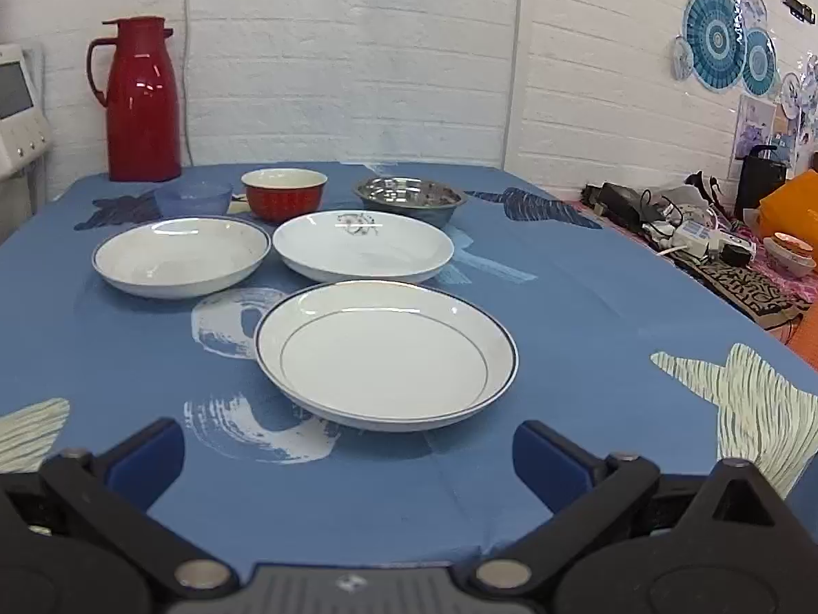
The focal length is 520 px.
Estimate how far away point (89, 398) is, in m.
0.314
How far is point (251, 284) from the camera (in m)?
0.483
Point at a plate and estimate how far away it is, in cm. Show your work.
Pixel: (386, 354)
Edges: (255, 356), (518, 356)
Size in pixels = 518 - 255 = 263 px
Physical size ≈ 17.7 cm
Depth = focal length × physical size / size in pixels = 520 × 17.7 / 263 = 35.0 cm
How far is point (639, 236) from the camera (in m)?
0.985
